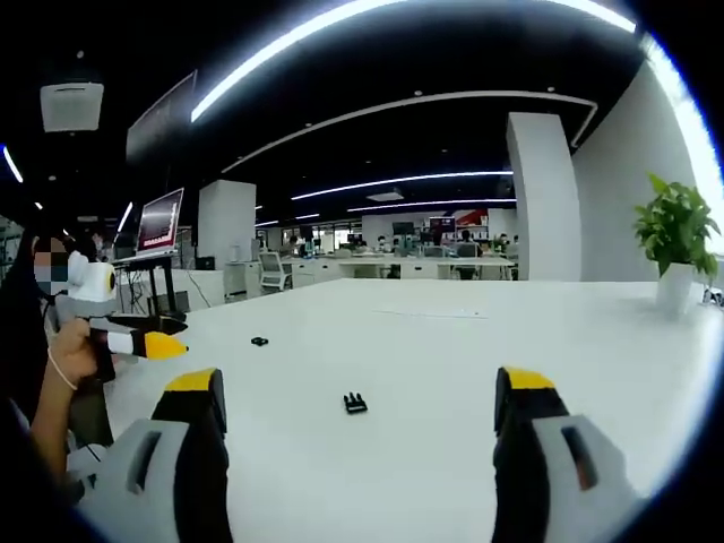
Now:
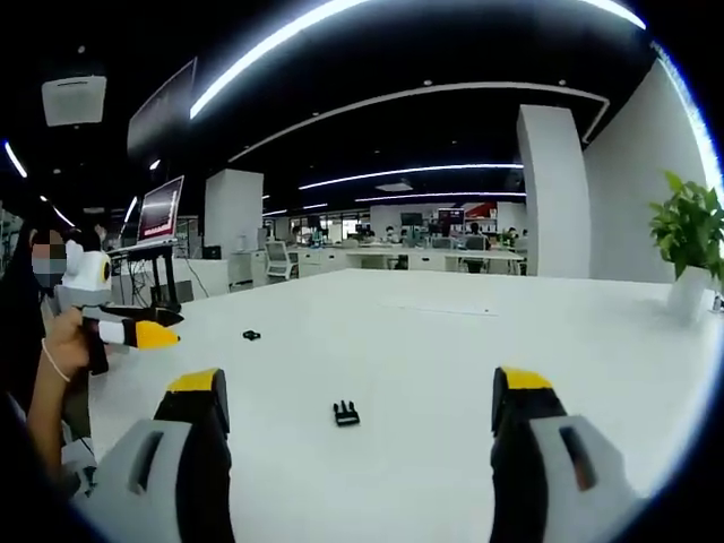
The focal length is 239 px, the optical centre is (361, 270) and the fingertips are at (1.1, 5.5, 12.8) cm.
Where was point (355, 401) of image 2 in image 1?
[362, 394]
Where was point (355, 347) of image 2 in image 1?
[357, 349]
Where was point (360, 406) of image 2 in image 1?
[366, 399]
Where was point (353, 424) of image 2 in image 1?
[361, 412]
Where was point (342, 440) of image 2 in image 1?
[343, 440]
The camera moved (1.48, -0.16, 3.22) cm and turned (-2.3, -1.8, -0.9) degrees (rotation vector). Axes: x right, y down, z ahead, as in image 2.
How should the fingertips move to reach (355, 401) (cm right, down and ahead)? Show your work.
Same point in image 1: (362, 394)
Lens distortion: noticeable, but triangulation still works here
Corrected for the turn = (362, 394) rotated by (2.3, 1.8, 0.9) degrees = (368, 382)
Parallax in y = 382 - 401 = -19 px
Pixels from centre = 382 - 270 = 112 px
Depth = (focal length * move down - pixels from centre * move ahead) / parallax = (239 * (-0.16) - 112 * 3.22) / (-19) = (-38.24 - 360.64) / (-19) = -398.88 / (-19) = 21.0 cm
Right of the camera ≈ -0.6 cm
Down from the camera ≈ 12.9 cm
From the fingertips = (right, down, depth) - fingertips = (-0.6, 12.9, 21.0) - (1.1, 5.5, 12.8) = (-1.7, 7.4, 8.2) cm
Between the fingers? no
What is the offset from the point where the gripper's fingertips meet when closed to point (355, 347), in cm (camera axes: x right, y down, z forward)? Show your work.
Same point in image 1: (357, 349)
Lens distortion: small
Corrected for the turn = (357, 349) rotated by (2.3, 1.8, 0.9) degrees = (363, 338)
Parallax in y = 338 - 347 = -9 px, too small to triangulate
Estimated depth ≈ 33.9 cm
Right of the camera ≈ -0.8 cm
Down from the camera ≈ 11.4 cm
From the fingertips = (right, down, depth) - fingertips = (-0.8, 11.4, 33.9) - (1.1, 5.5, 12.8) = (-1.9, 5.9, 21.1) cm
Between the fingers? no
